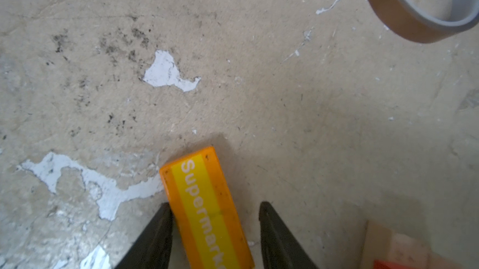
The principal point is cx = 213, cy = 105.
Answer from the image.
Question: How far is the brown tape roll from the closed-fingertip point along each camera axis (x right, y down, z forward)? Report x, y, z in m, measured from the fingertips.
Answer: (0.143, -0.103, 0.035)

